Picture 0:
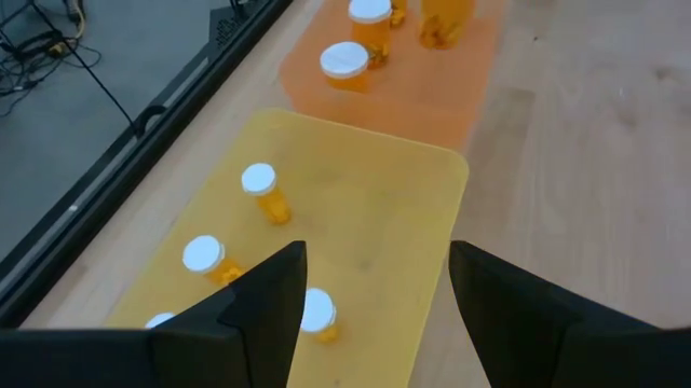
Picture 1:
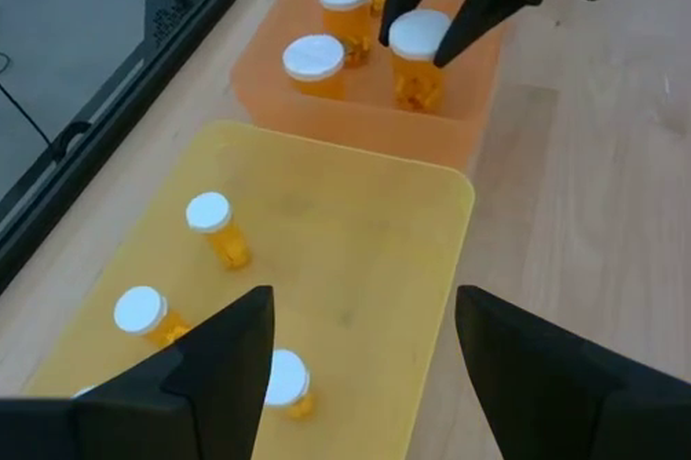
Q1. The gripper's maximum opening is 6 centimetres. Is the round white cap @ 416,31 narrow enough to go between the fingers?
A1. yep

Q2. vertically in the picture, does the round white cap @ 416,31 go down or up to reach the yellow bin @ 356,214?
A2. down

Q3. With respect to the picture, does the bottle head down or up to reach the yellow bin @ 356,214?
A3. down

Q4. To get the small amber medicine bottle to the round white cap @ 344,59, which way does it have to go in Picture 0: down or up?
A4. up

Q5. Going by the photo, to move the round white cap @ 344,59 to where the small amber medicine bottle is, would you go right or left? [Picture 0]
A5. left

